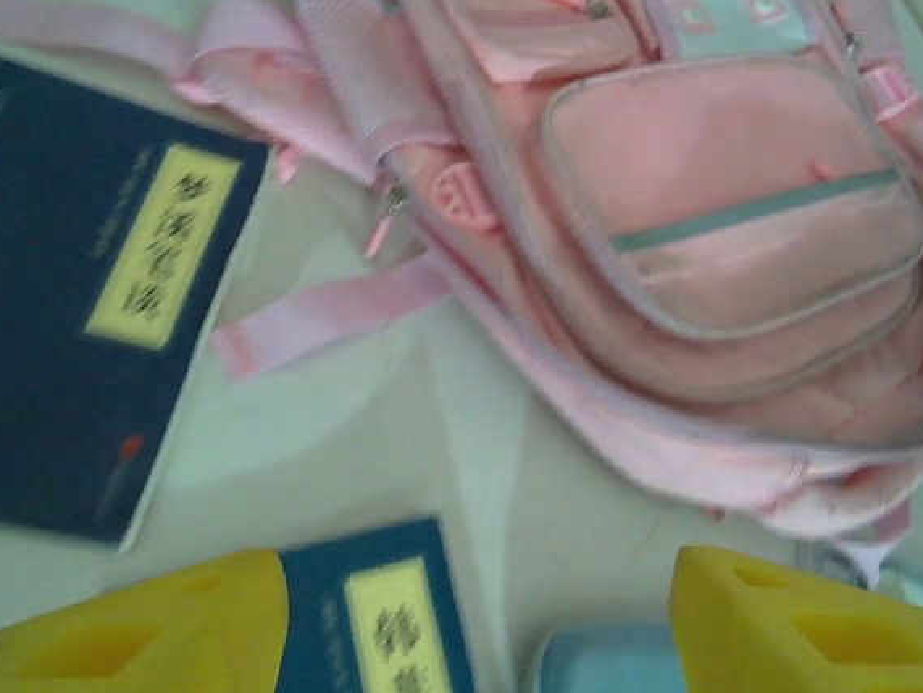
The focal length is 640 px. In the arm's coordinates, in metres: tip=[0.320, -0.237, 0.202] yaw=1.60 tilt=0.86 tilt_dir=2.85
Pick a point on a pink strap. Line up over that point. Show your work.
Pink strap: pixel (310, 320)
Going straight down, the gripper lands at: (327, 583)
Gap right in the image ≈ -0.014 m
Gap up in the image ≈ 0.111 m
Image right, in the arm's axes = (cos(yaw), sin(yaw)) = (cos(1.60), sin(1.60)) = (-0.029, 1.000)
Image up, in the arm's axes = (-sin(yaw), cos(yaw)) = (-1.000, -0.029)
Move = gap right * image right + gap up * image up = -0.014 * (-0.029, 1.000) + 0.111 * (-1.000, -0.029) = (-0.111, -0.017) m
Target = tip + move = (0.320, -0.237) + (-0.111, -0.017) = (0.209, -0.254) m
Distance to move = sqrt((-0.111)^2 + (-0.017)^2) = 0.112 m
Already lined up (within 0.02 m)? 0.112 >= 0.02, so no
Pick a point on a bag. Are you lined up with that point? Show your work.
Bag: pixel (680, 175)
Going straight down, the gripper lands at: (327, 583)
Gap right in the image ≈ 0.150 m
Gap up in the image ≈ 0.185 m
Image right, in the arm's axes = (cos(yaw), sin(yaw)) = (cos(1.60), sin(1.60)) = (-0.029, 1.000)
Image up, in the arm's axes = (-sin(yaw), cos(yaw)) = (-1.000, -0.029)
Move = gap right * image right + gap up * image up = 0.150 * (-0.029, 1.000) + 0.185 * (-1.000, -0.029) = (-0.189, 0.145) m
Target = tip + move = (0.320, -0.237) + (-0.189, 0.145) = (0.131, -0.092) m
Distance to move = sqrt((-0.189)^2 + 0.145^2) = 0.238 m
Lined up (within 0.02 m)? 0.238 >= 0.02, so no
